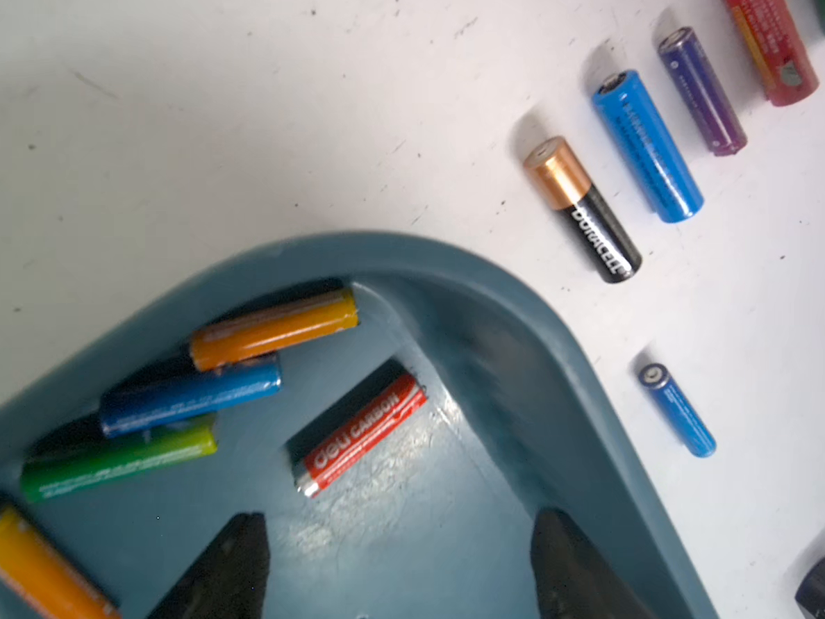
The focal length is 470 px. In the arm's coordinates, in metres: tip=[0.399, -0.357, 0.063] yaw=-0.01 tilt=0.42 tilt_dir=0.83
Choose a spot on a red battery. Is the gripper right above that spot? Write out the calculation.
Red battery: pixel (363, 432)
Spot straight below the gripper: (365, 434)
Offset right in the image: about 0.000 m
Offset up in the image: about 0.001 m
Image right, in the arm's axes = (cos(yaw), sin(yaw)) = (cos(-0.01), sin(-0.01)) = (1.000, -0.010)
Image up, in the arm's axes = (-sin(yaw), cos(yaw)) = (0.010, 1.000)
Move = offset right * image right + offset up * image up = 0.000 * (1.000, -0.010) + 0.001 * (0.010, 1.000) = (0.000, 0.001) m
Target = tip + move = (0.399, -0.357) + (0.000, 0.001) = (0.399, -0.356) m
Distance to move = sqrt(0.000^2 + 0.001^2) = 0.001 m
Lined up (within 0.02 m)? 0.001 < 0.02, so yes
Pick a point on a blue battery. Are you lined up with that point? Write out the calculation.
Blue battery: pixel (192, 397)
Spot straight below the gripper: (365, 434)
Offset right in the image: about -0.044 m
Offset up in the image: about 0.017 m
Image right, in the arm's axes = (cos(yaw), sin(yaw)) = (cos(-0.01), sin(-0.01)) = (1.000, -0.010)
Image up, in the arm's axes = (-sin(yaw), cos(yaw)) = (0.010, 1.000)
Move = offset right * image right + offset up * image up = -0.044 * (1.000, -0.010) + 0.017 * (0.010, 1.000) = (-0.044, 0.017) m
Target = tip + move = (0.399, -0.357) + (-0.044, 0.017) = (0.355, -0.340) m
Distance to move = sqrt((-0.044)^2 + 0.017^2) = 0.047 m
Lined up (within 0.02 m)? 0.047 >= 0.02, so no
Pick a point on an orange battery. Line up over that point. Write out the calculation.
Orange battery: pixel (275, 328)
Spot straight below the gripper: (365, 434)
Offset right in the image: about -0.023 m
Offset up in the image: about 0.032 m
Image right, in the arm's axes = (cos(yaw), sin(yaw)) = (cos(-0.01), sin(-0.01)) = (1.000, -0.010)
Image up, in the arm's axes = (-sin(yaw), cos(yaw)) = (0.010, 1.000)
Move = offset right * image right + offset up * image up = -0.023 * (1.000, -0.010) + 0.032 * (0.010, 1.000) = (-0.023, 0.032) m
Target = tip + move = (0.399, -0.357) + (-0.023, 0.032) = (0.376, -0.325) m
Distance to move = sqrt((-0.023)^2 + 0.032^2) = 0.039 m
Lined up already (within 0.02 m)? 0.039 >= 0.02, so no
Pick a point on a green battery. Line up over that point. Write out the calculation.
Green battery: pixel (121, 460)
Spot straight below the gripper: (365, 434)
Offset right in the image: about -0.061 m
Offset up in the image: about 0.003 m
Image right, in the arm's axes = (cos(yaw), sin(yaw)) = (cos(-0.01), sin(-0.01)) = (1.000, -0.010)
Image up, in the arm's axes = (-sin(yaw), cos(yaw)) = (0.010, 1.000)
Move = offset right * image right + offset up * image up = -0.061 * (1.000, -0.010) + 0.003 * (0.010, 1.000) = (-0.061, 0.004) m
Target = tip + move = (0.399, -0.357) + (-0.061, 0.004) = (0.338, -0.353) m
Distance to move = sqrt((-0.061)^2 + 0.004^2) = 0.061 m
Lined up already (within 0.02 m)? 0.061 >= 0.02, so no
